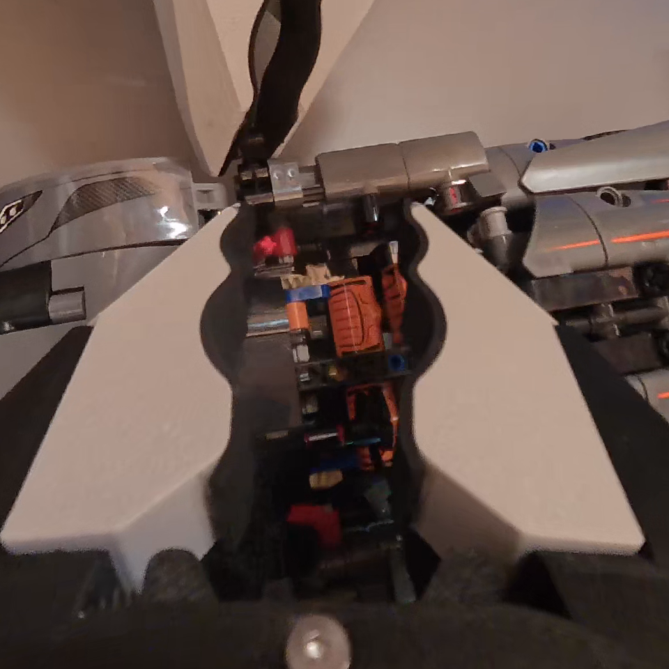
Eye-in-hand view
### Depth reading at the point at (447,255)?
It's roughly 11.0 centimeters from the lens.

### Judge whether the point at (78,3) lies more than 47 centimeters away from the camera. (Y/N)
N

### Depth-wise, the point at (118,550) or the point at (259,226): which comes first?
the point at (118,550)

